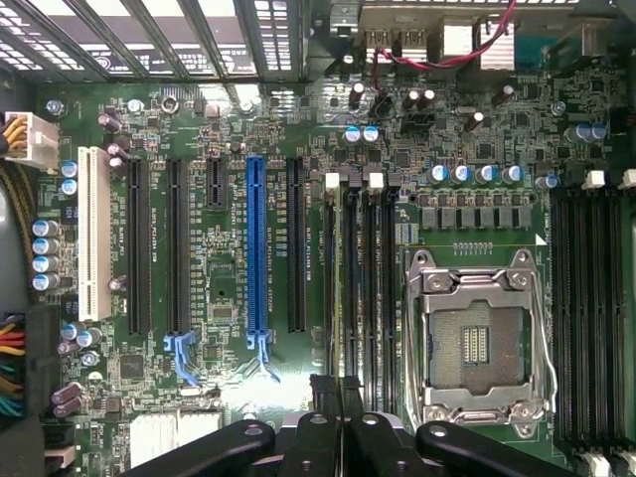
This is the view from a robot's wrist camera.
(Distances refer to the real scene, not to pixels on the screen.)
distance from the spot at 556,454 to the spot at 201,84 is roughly 28.0 cm
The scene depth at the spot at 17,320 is 18.0 cm.
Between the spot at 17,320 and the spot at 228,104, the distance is 14.7 cm.
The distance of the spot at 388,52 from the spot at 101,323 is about 19.9 cm.
